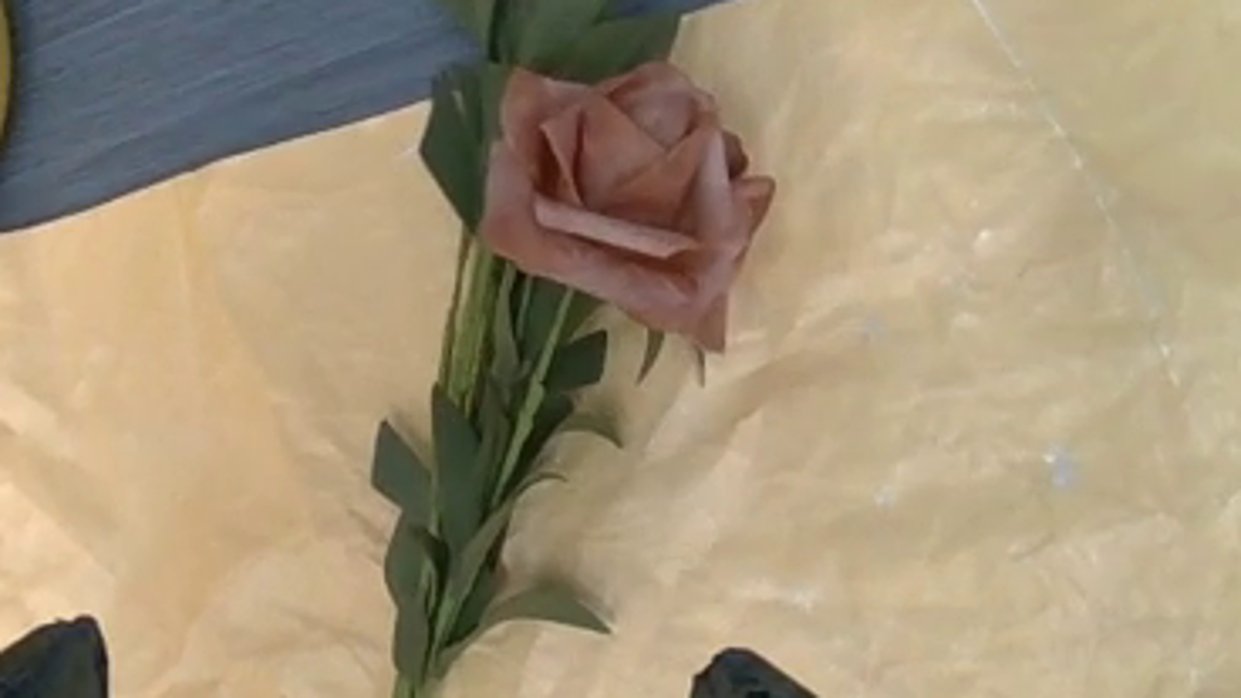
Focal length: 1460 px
> How far away does the brownish rose @ 625,200 sit from the point where this was shot? In cm, please. Round it. Write numbers in words.
twenty-eight centimetres
> Width across the brownish rose @ 625,200, please. In cm, please. Round it. Write numbers in words.
five centimetres
